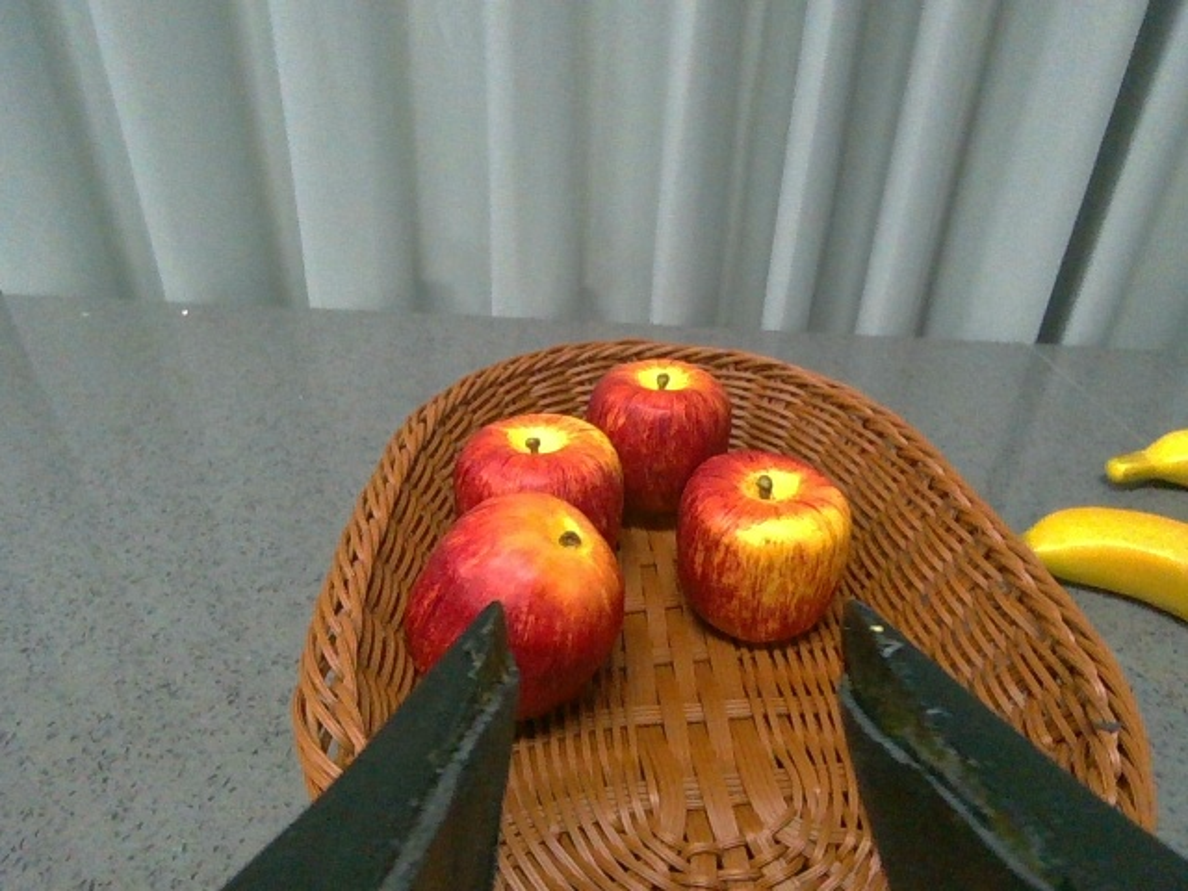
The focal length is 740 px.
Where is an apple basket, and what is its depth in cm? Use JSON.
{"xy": [966, 555], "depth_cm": 28.1}
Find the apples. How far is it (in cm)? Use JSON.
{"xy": [761, 542], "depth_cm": 27.0}
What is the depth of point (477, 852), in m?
0.08
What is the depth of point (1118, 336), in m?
0.66
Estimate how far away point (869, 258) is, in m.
0.65
